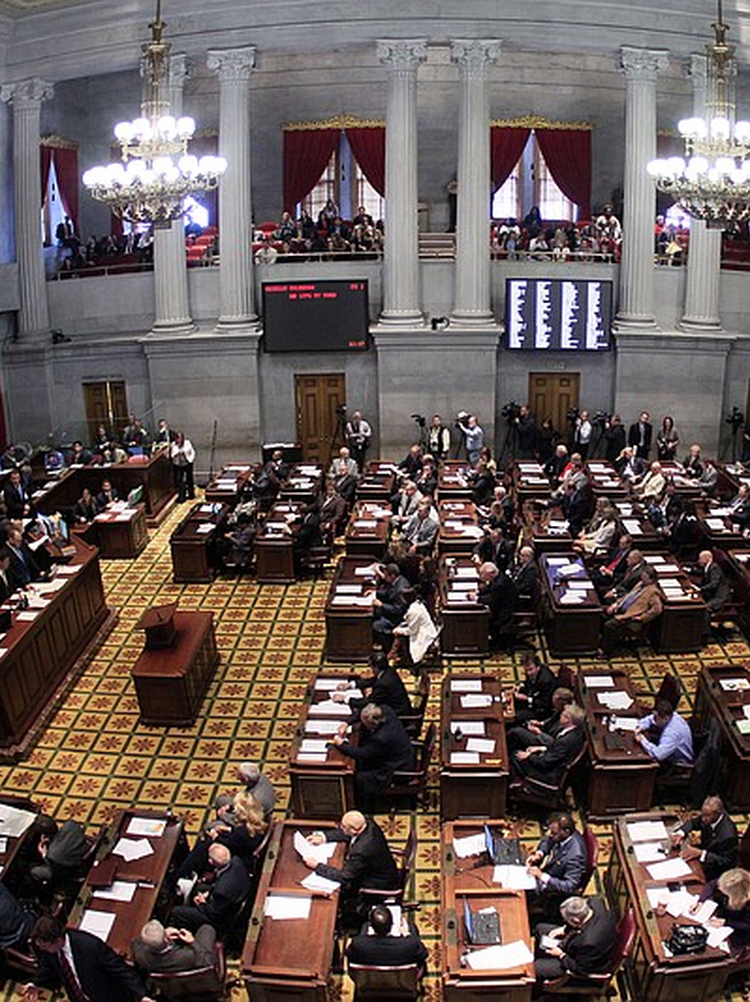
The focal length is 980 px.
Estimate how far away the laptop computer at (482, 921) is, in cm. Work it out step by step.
Endpoints: (484, 906), (483, 946)
Real size ≈ 26.8 cm
Apparent size = √((484 − 483)² + (946 − 906)²) = 40 px
Distance = focal length × real size / apparent size = 980 × 26.8 / 40 = 656.6 cm
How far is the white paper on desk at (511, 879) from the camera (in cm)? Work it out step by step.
Endpoints: (492, 878), (534, 878)
Real size ≈ 30.1 cm
Apparent size = 534 − 492 = 42 px
Distance = focal length × real size / apparent size = 980 × 30.1 / 42 = 702.3 cm
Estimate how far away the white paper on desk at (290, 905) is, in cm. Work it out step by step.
Endpoints: (263, 906), (310, 909)
Real size ≈ 32.5 cm
Apparent size = √((310 − 263)² + (909 − 906)²) = 47 px
Distance = focal length × real size / apparent size = 980 × 32.5 / 47 = 677.7 cm
